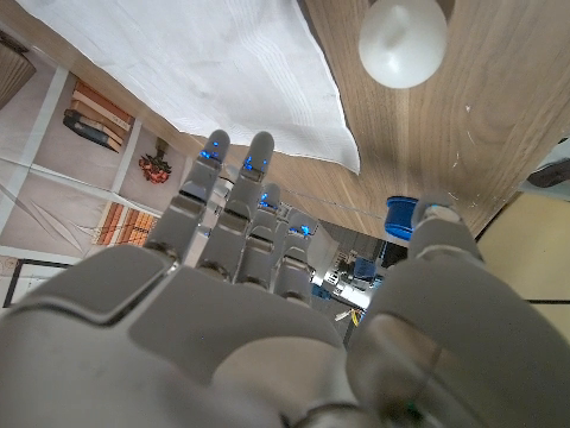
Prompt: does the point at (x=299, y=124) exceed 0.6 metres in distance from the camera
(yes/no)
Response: No.

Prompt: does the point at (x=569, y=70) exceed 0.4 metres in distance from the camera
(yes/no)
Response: No.

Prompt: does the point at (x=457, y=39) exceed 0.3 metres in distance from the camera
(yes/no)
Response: No.

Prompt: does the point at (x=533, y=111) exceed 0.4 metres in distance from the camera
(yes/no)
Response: No.

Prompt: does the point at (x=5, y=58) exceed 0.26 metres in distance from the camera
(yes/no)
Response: Yes.

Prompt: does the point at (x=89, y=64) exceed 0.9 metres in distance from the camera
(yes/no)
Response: No.

